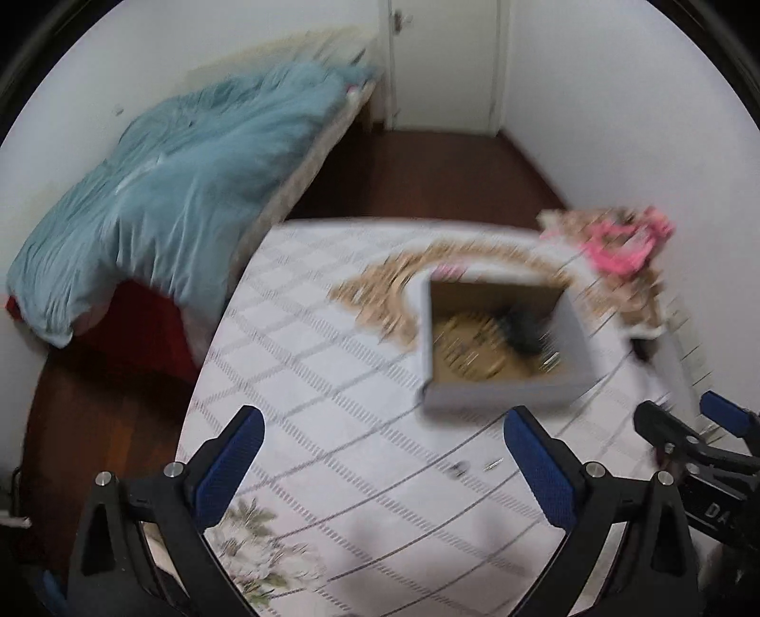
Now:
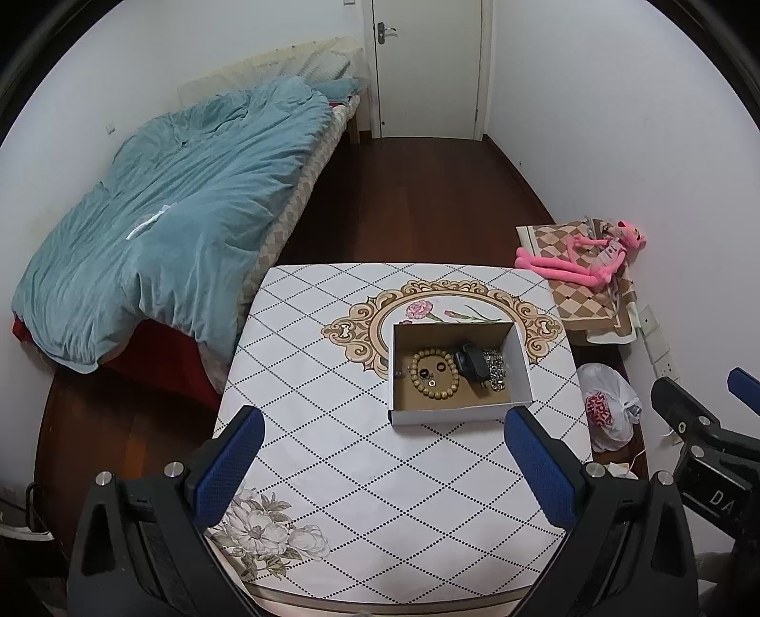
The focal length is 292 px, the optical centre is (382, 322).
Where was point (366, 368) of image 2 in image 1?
[383, 339]
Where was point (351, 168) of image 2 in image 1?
[364, 155]
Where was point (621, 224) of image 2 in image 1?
[648, 212]
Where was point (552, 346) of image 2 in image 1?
[602, 322]
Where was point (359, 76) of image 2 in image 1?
[374, 64]
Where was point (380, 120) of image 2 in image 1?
[394, 110]
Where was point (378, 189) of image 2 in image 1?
[392, 175]
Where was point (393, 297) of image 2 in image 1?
[418, 258]
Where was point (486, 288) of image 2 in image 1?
[526, 252]
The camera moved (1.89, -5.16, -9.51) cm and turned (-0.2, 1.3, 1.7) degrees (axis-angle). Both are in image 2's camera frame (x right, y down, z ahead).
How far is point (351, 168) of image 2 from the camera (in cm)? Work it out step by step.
Same point in image 1: (364, 155)
Lens distortion: too large to triangulate
Depth ~ 176.2 cm
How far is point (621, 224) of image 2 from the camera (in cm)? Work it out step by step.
Same point in image 1: (648, 212)
Lens distortion: too large to triangulate
Depth ~ 65.5 cm
